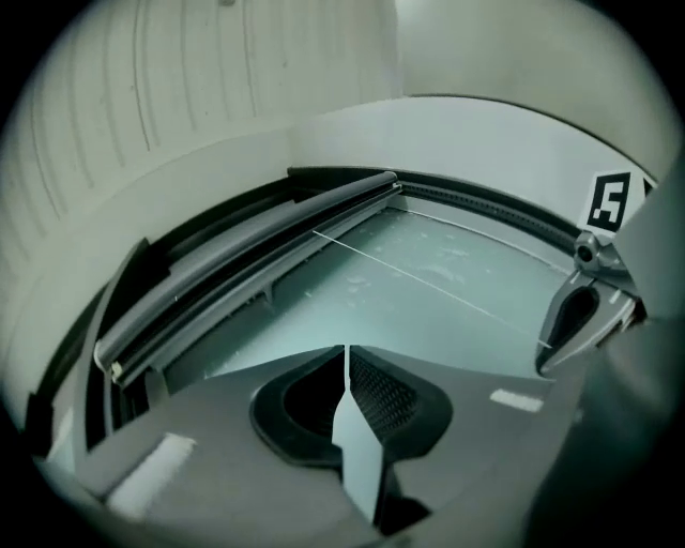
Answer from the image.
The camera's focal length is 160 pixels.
real distance the surface at <225, 351> to the surface at <309, 326> - 153 millimetres
the surface at <200, 340> depth from viewpoint - 230 millimetres
nearer to lens (the surface at <465, 335> / the surface at <310, 291>) - The surface at <465, 335>
measured depth of the surface at <209, 345> - 225 millimetres
Euclidean the surface at <200, 340>–the surface at <465, 335> - 455 millimetres
